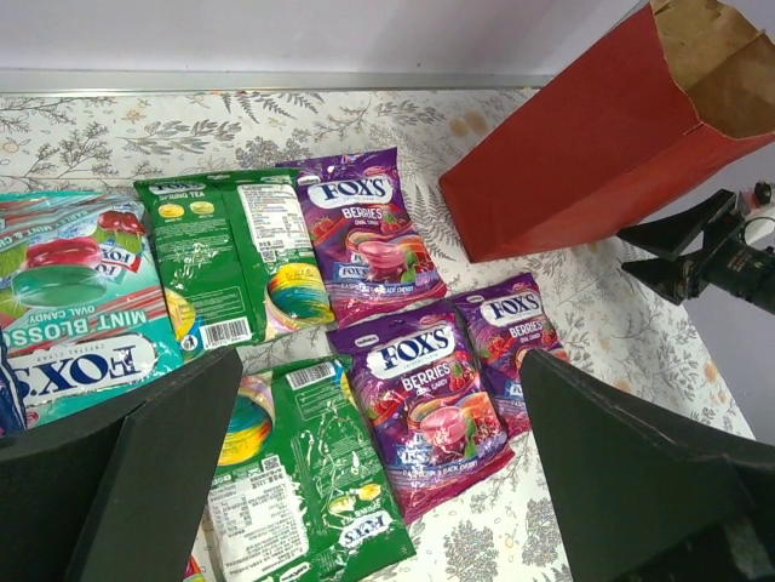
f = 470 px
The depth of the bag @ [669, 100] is 34.1 centimetres.
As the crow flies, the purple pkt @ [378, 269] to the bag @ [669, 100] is 26.5 centimetres.
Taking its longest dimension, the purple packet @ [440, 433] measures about 17.2 centimetres.
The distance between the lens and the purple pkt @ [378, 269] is 43.9 centimetres.
